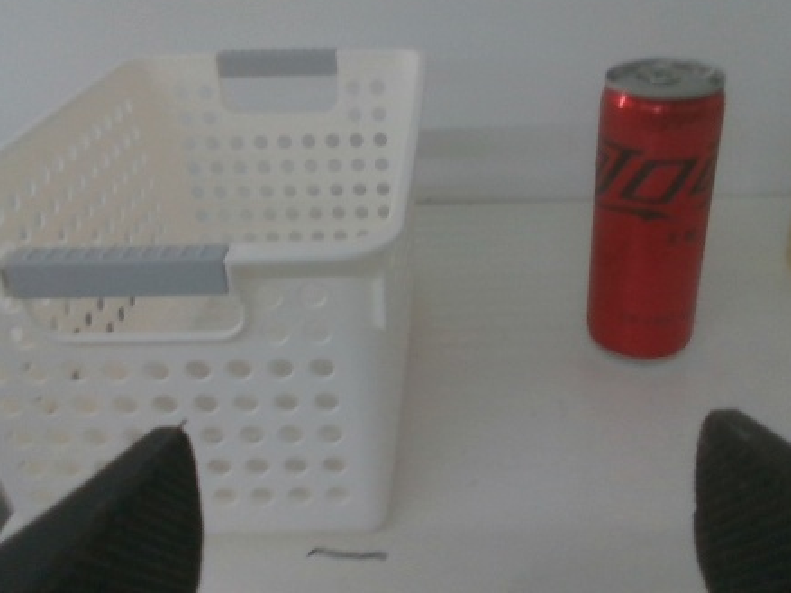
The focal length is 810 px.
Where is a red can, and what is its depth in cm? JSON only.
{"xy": [663, 96], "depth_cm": 35.3}
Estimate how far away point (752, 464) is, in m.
0.099
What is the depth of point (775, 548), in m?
0.094
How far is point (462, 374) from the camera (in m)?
0.440
